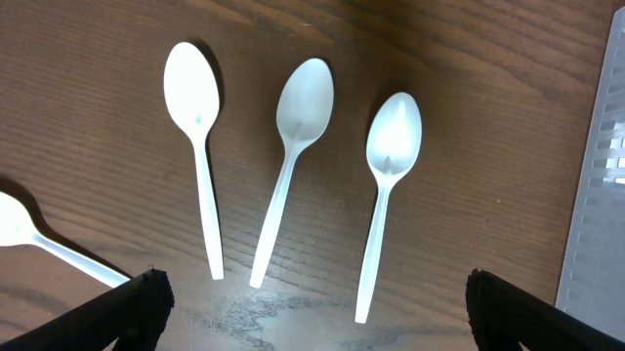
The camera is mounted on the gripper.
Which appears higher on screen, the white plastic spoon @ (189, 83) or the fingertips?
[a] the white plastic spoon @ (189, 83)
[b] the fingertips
[a] the white plastic spoon @ (189, 83)
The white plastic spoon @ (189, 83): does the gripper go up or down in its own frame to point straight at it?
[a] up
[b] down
[a] up
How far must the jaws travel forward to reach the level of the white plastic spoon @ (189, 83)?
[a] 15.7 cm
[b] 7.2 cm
[a] 15.7 cm
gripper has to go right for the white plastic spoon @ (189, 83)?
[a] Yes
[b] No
[b] No
